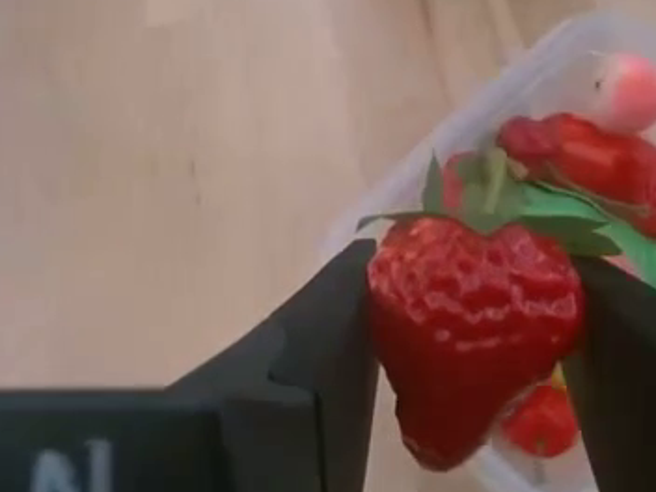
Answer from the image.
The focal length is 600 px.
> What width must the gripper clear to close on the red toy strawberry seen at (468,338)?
~2.9 centimetres
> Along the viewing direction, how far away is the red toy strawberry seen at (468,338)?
~8.3 centimetres
